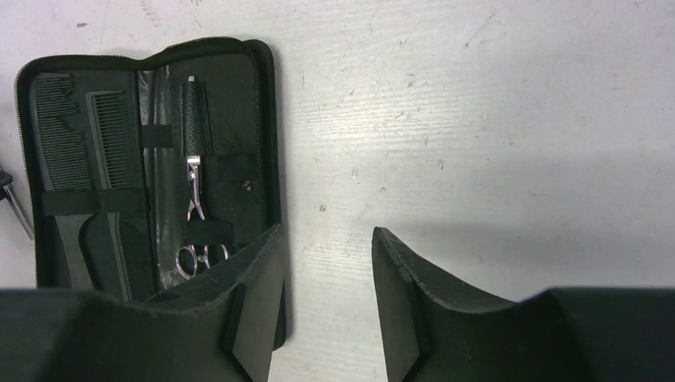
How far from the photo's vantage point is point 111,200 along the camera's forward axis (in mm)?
272

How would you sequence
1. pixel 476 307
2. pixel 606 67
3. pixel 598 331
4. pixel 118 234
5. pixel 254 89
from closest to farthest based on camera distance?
pixel 598 331
pixel 476 307
pixel 606 67
pixel 254 89
pixel 118 234

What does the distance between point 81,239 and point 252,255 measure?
0.25m

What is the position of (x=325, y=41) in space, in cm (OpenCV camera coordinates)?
(-0.6, -9.6, 22.1)

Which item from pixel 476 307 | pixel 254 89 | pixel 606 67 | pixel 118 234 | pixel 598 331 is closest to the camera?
pixel 598 331

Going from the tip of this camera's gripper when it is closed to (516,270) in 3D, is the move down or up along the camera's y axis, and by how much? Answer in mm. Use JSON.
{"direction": "down", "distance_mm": 27}

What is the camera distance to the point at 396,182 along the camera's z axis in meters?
0.21

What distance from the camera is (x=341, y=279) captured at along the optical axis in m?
0.23

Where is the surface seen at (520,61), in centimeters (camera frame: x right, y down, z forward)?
(9.9, -6.9, 18.3)

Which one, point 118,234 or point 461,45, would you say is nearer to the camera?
point 461,45

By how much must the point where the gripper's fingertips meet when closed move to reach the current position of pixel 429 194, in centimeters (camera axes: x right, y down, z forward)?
(6.0, -1.6, 5.8)

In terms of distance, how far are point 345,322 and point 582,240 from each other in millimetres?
149

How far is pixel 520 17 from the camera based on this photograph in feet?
0.59

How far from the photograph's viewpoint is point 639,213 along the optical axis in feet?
0.56

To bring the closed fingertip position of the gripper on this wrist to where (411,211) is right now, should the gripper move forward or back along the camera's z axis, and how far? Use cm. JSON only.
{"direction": "forward", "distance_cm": 6.2}

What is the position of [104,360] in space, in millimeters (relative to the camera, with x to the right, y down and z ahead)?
(-24, 18, 36)

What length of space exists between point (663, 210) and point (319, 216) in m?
0.18

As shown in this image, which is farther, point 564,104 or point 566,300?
point 564,104

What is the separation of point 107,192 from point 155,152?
0.168 ft

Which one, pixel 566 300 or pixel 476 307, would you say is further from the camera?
pixel 476 307

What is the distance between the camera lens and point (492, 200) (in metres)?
0.20

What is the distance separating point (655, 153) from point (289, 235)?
0.21m

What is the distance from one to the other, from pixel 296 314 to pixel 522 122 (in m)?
0.19

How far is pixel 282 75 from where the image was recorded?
235 millimetres

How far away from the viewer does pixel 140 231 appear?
27.8 centimetres

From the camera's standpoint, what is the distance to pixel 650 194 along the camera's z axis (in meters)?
0.17

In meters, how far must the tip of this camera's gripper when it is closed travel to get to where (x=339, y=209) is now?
0.08
